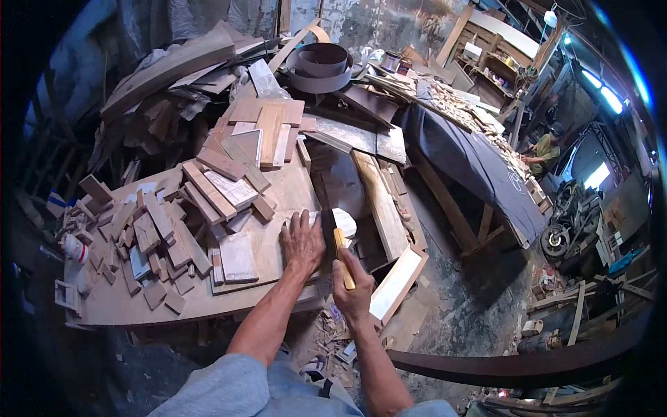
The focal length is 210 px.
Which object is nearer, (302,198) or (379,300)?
(302,198)

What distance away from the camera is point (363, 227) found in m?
1.544

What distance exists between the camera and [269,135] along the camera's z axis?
0.672 metres

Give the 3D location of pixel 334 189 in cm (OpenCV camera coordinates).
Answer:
(-2.4, -15.2, 126.6)

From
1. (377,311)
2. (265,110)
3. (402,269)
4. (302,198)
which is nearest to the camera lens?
(302,198)

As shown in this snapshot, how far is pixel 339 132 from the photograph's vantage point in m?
1.108

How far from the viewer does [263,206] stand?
0.530 m

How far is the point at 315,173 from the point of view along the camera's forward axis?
4.410ft

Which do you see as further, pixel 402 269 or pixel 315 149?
pixel 315 149

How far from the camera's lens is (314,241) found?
1.580ft

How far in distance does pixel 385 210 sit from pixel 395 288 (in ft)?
1.869

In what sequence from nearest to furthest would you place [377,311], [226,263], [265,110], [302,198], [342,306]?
[342,306]
[226,263]
[302,198]
[265,110]
[377,311]

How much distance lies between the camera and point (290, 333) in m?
1.257

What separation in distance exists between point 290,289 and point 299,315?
3.424 ft

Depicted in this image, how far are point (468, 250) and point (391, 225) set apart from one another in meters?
0.784

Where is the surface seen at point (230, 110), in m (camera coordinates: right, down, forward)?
(-0.447, -0.434, 0.723)

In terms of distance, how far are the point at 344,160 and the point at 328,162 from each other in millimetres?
126

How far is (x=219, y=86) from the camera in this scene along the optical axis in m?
0.746

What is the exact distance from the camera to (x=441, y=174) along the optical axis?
1.587 m

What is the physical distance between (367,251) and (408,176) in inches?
32.42

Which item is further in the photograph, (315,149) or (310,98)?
(315,149)

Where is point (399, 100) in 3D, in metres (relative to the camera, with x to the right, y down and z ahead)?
(0.564, -1.067, 1.731)

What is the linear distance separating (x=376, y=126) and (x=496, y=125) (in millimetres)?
2159
